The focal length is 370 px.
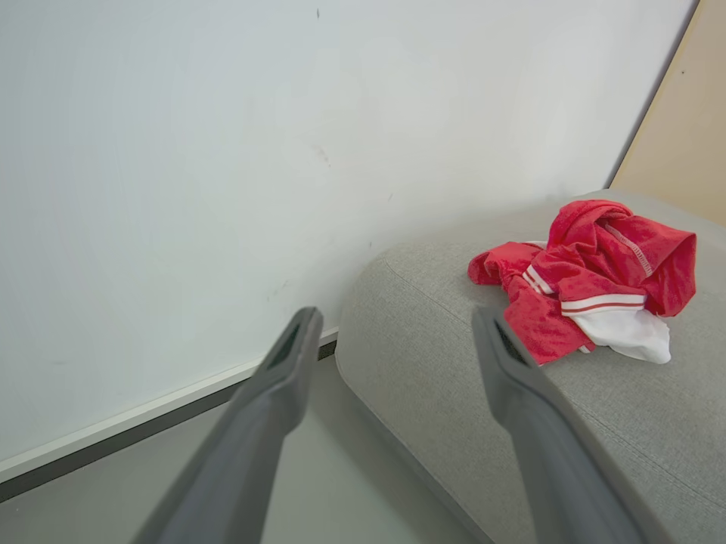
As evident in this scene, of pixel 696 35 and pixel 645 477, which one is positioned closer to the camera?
pixel 645 477

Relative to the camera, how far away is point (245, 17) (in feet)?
1.326

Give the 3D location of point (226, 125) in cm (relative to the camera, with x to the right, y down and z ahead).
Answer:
(-16.0, -17.2, 44.7)

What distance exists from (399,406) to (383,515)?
0.186 metres

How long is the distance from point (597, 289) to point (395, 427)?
13.16 inches

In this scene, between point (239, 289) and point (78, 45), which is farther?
point (239, 289)

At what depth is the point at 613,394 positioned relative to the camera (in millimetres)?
348

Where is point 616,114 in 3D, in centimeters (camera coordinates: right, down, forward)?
(83.7, -52.5, 116.5)

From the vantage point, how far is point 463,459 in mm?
433

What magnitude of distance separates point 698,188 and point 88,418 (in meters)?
1.725

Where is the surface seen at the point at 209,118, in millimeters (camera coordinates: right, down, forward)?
(-174, -174, 431)

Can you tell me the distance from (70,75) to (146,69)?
64 millimetres

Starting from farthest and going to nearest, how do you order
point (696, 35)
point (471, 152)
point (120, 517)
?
point (696, 35)
point (471, 152)
point (120, 517)

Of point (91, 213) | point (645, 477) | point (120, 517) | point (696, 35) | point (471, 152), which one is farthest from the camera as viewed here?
point (696, 35)

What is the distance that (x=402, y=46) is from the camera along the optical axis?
1.775ft

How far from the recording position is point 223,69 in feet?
1.361

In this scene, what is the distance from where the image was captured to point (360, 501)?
0.553m

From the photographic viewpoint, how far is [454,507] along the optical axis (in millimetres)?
479

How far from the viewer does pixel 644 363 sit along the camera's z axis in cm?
37.2

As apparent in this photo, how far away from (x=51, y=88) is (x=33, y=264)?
176 mm

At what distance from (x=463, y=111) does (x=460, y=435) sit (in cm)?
56.8

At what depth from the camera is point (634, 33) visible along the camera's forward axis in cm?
95.9

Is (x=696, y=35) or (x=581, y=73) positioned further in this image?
(x=696, y=35)
